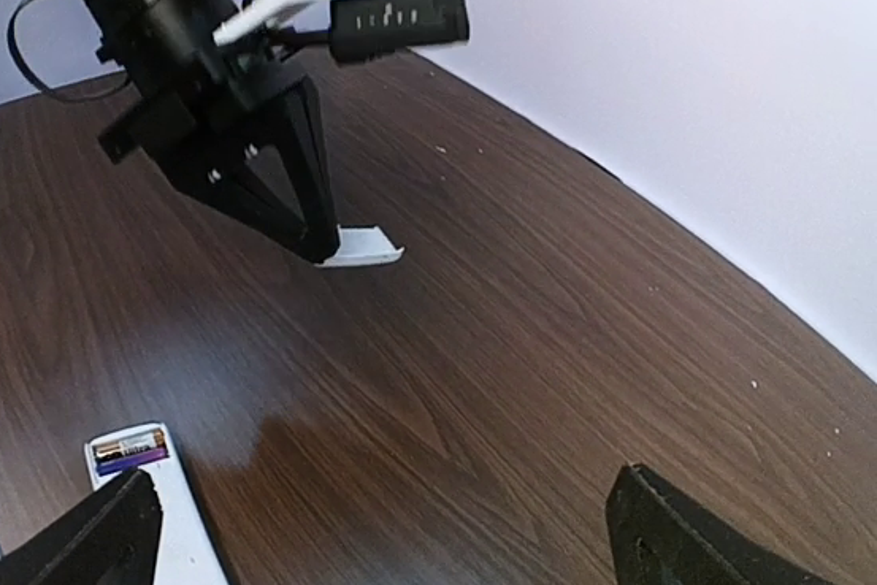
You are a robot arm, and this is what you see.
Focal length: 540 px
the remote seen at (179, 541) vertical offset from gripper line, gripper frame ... 0.164 m down
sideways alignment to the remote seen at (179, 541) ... 0.106 m to the left
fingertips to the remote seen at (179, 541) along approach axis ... 0.086 m
